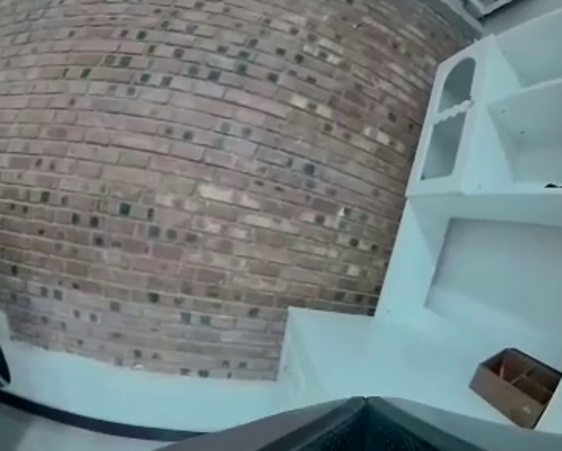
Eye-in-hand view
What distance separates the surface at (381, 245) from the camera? I'd say 95.4 centimeters.
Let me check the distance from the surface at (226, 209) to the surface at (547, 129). I'd say 109.4 centimeters.
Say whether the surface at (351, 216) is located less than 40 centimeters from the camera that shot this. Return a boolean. false
